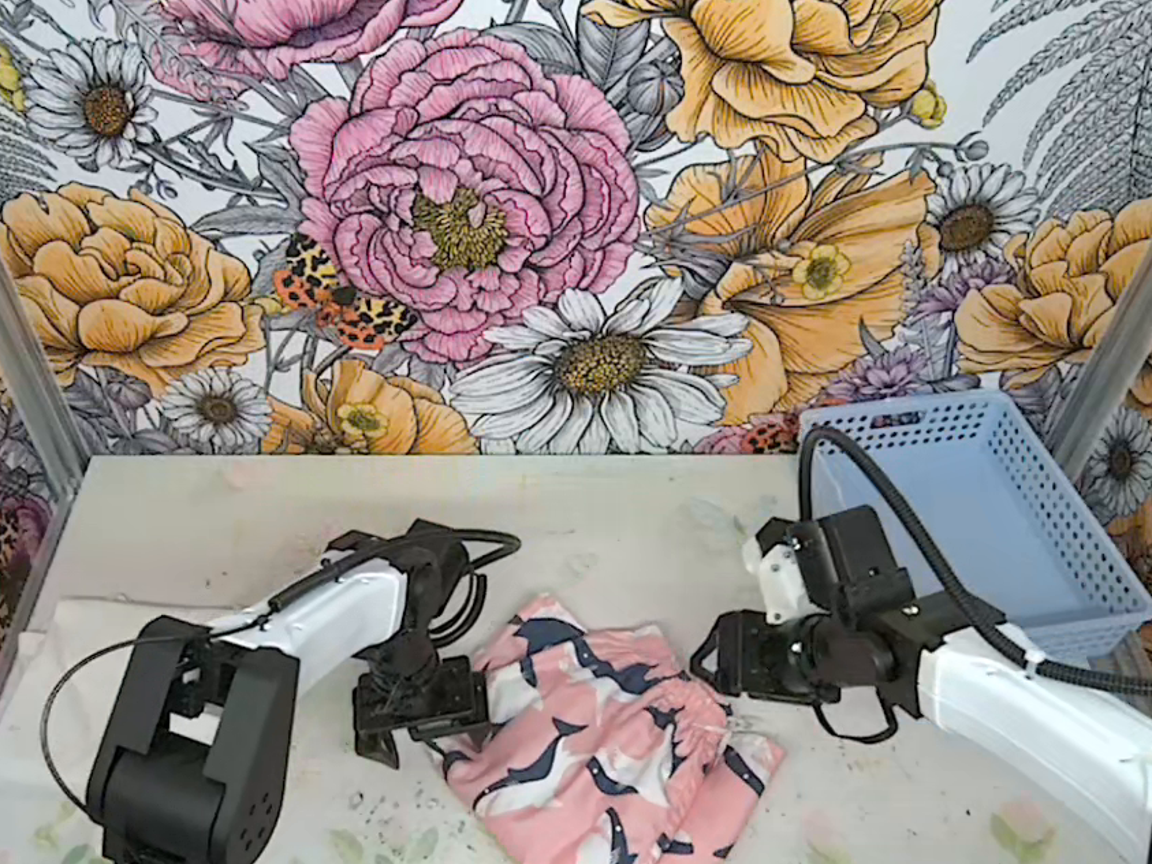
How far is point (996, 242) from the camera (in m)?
1.056
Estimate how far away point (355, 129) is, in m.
0.963
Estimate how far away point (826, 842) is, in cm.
93.7
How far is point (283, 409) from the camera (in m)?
1.220
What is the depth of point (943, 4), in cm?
88.3
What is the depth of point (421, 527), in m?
0.882
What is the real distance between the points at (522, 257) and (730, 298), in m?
0.227
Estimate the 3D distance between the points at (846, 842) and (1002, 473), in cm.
52.2
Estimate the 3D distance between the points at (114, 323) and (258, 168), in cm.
26.7
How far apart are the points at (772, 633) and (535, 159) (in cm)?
50.5
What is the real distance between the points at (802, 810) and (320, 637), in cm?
52.7
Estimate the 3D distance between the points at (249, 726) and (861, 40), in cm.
78.1
